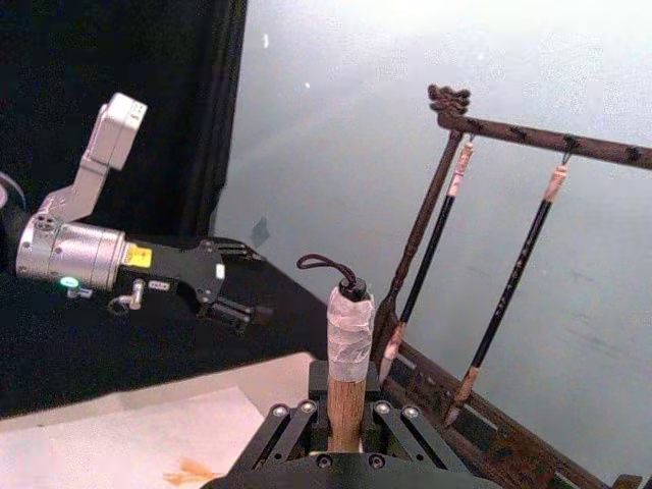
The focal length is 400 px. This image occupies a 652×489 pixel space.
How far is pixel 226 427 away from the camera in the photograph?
391 millimetres

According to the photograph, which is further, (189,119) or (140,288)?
(189,119)

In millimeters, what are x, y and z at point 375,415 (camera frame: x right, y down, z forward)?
(17, 56, 131)

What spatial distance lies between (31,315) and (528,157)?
0.628 meters

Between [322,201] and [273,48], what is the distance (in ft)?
1.239

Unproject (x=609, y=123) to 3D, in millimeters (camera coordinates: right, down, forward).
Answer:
(306, -130, 425)

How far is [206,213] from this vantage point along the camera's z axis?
1.040 m

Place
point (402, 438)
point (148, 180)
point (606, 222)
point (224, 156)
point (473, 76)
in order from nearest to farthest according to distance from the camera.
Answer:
point (402, 438) → point (606, 222) → point (473, 76) → point (148, 180) → point (224, 156)

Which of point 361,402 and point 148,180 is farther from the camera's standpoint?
point 148,180

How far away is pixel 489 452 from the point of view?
1.160ft

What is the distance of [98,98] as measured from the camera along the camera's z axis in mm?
817

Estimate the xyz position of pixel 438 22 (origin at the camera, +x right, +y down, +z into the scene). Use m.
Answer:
(0.166, -0.321, 0.574)

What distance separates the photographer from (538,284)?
478 millimetres

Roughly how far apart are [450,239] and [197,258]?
34.5 cm

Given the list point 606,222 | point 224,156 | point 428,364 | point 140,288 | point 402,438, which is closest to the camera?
point 402,438

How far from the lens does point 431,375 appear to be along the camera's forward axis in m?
0.393

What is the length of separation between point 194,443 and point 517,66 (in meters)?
0.555

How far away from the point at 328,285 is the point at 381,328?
311 mm

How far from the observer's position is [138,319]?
531 millimetres

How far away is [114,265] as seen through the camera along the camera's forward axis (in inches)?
14.02

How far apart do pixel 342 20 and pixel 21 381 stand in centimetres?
70.6

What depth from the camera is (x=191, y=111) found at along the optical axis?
95.5 cm
